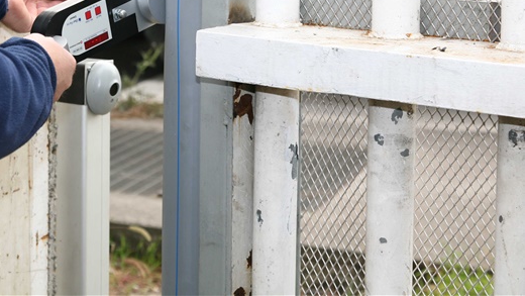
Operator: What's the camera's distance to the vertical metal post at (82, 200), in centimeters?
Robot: Approximately 228.8 centimeters
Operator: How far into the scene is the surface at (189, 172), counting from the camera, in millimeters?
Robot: Approximately 2179 millimeters
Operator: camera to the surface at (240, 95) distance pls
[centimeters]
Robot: Approximately 213.2 centimeters
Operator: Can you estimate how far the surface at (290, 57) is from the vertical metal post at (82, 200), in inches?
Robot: Approximately 19.8 inches
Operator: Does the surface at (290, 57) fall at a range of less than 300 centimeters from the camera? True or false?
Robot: True
